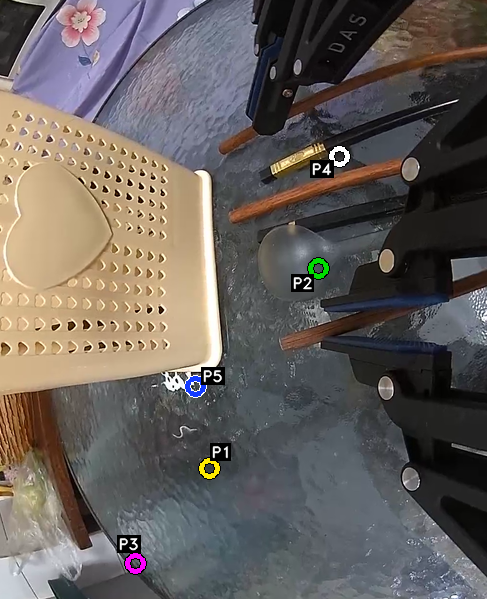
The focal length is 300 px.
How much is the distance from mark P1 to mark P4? 20.4 cm
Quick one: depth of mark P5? 18.8 cm
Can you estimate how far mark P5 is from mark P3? 31.1 cm
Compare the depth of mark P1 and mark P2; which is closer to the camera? mark P2
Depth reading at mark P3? 25.1 cm
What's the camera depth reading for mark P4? 13.4 cm
